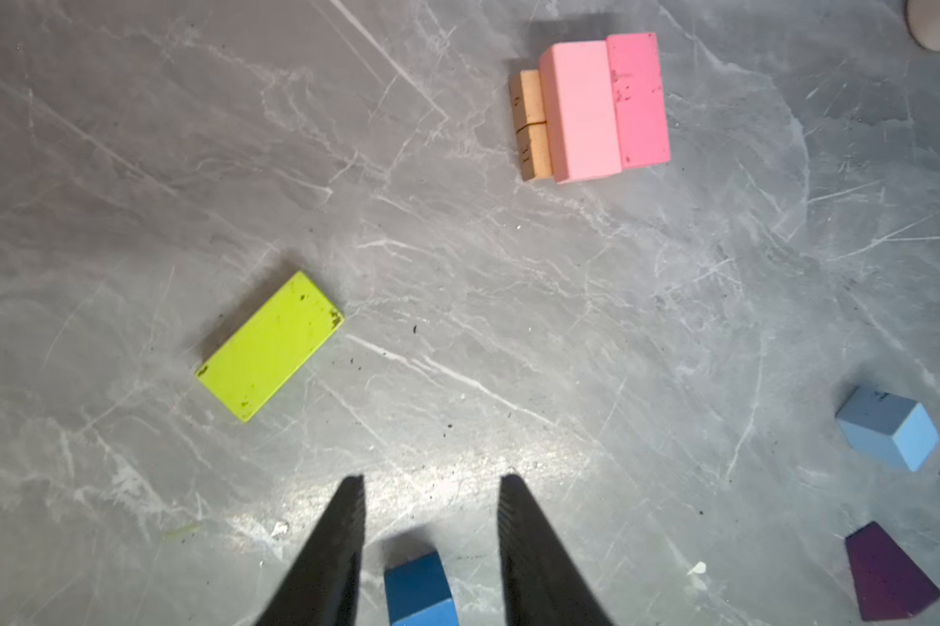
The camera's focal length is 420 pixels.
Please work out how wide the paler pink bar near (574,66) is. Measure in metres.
0.033 m

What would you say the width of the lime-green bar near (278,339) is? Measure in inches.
1.2 in

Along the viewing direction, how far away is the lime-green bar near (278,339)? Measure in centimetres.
18.6 cm

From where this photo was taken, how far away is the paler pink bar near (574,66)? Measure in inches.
7.9 in

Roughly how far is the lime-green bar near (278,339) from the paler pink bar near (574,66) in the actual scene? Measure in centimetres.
18.1 cm

